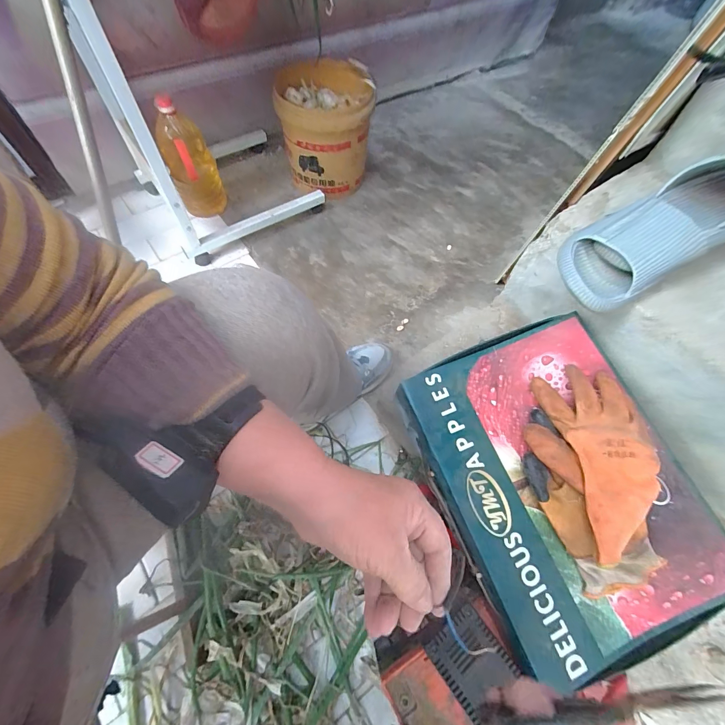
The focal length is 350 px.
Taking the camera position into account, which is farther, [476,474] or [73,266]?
[476,474]

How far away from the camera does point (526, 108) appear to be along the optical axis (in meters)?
1.212

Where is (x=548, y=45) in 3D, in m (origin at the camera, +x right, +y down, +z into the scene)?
(0.676, -1.149, 1.271)

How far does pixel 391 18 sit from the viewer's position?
1.120 meters

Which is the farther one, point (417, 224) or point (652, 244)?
point (417, 224)

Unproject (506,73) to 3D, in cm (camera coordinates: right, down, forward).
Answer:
(50.4, -101.6, 123.2)

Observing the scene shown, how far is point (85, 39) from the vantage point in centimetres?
52.5

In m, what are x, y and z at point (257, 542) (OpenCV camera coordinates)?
(-0.176, 0.302, 0.588)

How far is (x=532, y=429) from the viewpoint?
432mm

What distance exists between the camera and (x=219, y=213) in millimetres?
1009

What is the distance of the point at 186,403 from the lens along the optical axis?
222 millimetres

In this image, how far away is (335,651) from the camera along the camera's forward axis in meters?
0.558

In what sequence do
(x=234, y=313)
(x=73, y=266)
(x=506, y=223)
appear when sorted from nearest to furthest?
(x=73, y=266), (x=234, y=313), (x=506, y=223)

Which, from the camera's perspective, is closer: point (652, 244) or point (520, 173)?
point (652, 244)

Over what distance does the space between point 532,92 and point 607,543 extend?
1444 millimetres

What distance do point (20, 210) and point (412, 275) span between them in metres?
0.809

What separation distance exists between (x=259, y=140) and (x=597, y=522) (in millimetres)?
1205

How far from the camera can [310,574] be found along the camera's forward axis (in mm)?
587

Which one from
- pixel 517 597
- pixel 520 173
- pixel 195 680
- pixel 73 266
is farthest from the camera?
pixel 520 173

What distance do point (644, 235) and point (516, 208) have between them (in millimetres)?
689

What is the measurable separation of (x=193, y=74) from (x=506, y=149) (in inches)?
36.54

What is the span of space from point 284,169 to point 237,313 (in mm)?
959

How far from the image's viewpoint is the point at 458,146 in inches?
45.38
